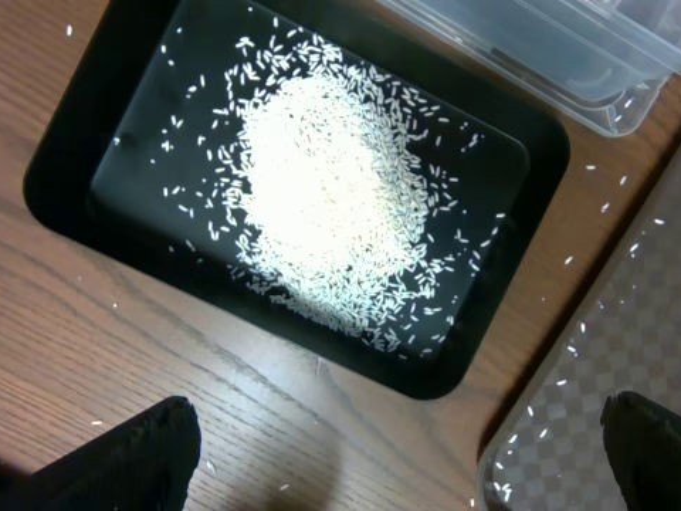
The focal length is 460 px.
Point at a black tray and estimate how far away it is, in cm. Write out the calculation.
Pixel: (92, 183)
Opposite edges: (83, 61), (517, 265)
Span in pixels = sqrt((517 - 83)^2 + (265 - 61)^2) = 480 px
Real span ≈ 27.6 cm
Distance from the camera = focal length * real span / span in pixels = 460 * 27.6 / 480 = 26.4 cm
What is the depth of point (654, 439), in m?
0.074
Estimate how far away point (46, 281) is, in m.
0.291
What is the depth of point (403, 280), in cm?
30.4
